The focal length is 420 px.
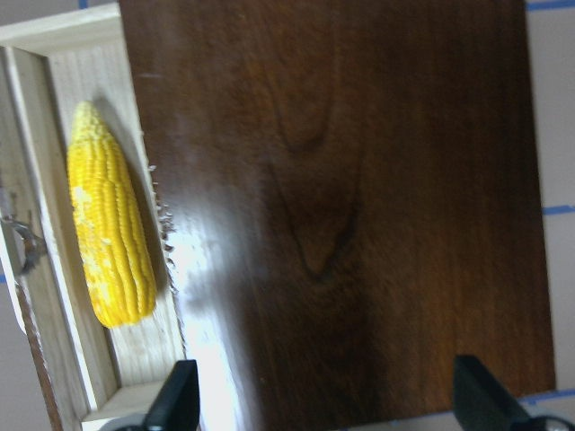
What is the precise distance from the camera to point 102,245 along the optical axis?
318 millimetres

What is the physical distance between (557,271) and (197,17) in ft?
1.62

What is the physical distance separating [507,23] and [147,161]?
25.2 centimetres

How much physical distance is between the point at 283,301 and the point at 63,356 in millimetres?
190

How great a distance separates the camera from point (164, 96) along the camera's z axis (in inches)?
10.62

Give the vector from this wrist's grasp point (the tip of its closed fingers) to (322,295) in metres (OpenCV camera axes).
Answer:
(0.010, -0.003, 0.128)

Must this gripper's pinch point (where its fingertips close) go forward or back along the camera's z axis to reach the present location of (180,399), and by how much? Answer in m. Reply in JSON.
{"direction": "back", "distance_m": 0.038}

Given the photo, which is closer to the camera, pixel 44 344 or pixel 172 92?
pixel 172 92

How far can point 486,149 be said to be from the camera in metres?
0.28

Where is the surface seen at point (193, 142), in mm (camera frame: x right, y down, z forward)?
(-63, -49, 273)

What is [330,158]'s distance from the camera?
0.28 meters

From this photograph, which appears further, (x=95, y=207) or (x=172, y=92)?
(x=95, y=207)

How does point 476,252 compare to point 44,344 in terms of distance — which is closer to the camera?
point 476,252

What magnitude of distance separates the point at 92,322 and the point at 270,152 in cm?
22.7

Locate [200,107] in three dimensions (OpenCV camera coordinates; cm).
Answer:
(-5.8, -7.2, 27.1)

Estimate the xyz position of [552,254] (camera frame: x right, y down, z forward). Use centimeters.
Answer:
(32.0, 4.5, 50.5)

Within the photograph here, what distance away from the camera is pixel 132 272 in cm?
32.9

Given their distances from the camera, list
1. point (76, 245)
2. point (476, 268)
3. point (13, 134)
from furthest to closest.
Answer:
point (76, 245) > point (13, 134) > point (476, 268)

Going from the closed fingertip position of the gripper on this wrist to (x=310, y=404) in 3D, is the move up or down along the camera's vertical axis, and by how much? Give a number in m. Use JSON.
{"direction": "down", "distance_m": 0.076}

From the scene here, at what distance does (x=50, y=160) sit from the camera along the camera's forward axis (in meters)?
0.34

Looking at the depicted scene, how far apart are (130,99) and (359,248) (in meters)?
0.23

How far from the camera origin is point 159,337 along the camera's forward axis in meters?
0.38

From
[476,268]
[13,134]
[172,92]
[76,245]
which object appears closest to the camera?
[172,92]

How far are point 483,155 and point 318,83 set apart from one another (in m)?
0.12

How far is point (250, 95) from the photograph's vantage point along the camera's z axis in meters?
0.27

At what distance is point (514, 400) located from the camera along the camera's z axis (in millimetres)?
113

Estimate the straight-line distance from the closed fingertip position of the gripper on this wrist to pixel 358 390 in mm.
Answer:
156
